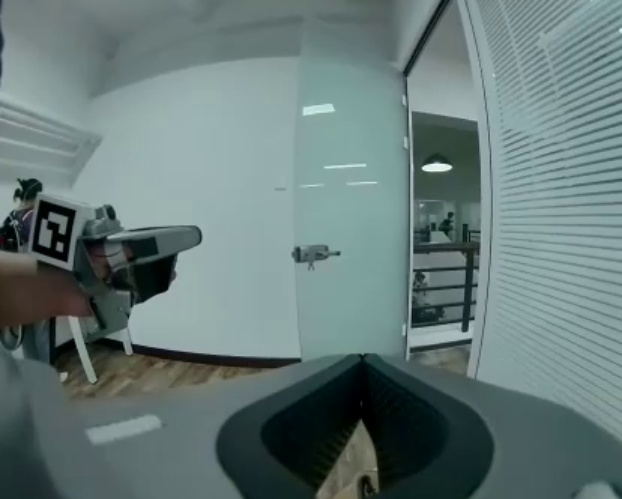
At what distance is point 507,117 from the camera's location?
0.47 metres

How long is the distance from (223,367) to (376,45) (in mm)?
2907

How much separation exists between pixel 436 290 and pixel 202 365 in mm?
2222

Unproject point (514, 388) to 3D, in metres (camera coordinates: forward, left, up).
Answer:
(0.456, -0.599, -0.448)

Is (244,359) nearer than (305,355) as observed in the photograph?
No

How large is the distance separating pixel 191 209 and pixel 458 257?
93.91 inches

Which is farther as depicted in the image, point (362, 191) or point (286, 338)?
point (286, 338)

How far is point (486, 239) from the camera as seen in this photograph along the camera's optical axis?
2.012 ft

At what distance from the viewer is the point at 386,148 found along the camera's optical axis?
1337 millimetres

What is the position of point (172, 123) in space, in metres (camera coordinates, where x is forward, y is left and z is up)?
(1.657, 1.184, 0.998)

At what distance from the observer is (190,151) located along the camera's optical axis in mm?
1667

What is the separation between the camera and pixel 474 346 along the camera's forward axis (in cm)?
67.6

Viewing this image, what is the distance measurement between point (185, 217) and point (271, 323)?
1.06 metres

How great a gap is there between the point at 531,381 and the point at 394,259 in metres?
1.10

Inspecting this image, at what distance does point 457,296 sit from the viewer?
1.88 m

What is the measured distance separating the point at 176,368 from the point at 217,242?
116.5 centimetres

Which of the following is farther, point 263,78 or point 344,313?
point 263,78

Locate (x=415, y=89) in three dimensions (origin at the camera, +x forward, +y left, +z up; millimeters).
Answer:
(1536, -825, 1379)

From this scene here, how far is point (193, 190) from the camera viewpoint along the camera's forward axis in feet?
5.58

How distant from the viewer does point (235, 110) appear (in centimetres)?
159.8

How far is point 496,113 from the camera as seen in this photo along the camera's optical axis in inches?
19.99
